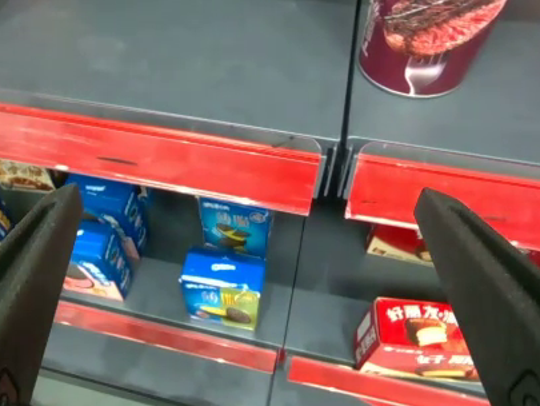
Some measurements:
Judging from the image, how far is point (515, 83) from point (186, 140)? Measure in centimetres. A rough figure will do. I'd say 20 cm.
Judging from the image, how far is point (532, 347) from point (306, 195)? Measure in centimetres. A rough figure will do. I'd say 18 cm.
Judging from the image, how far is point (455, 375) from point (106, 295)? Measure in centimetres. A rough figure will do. I'd say 43 cm.
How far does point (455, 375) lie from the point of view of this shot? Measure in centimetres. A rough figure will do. I'd estimate 53 cm.
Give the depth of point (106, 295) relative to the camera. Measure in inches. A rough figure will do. About 21 in.
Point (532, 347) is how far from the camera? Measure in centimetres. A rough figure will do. Approximately 8 cm.
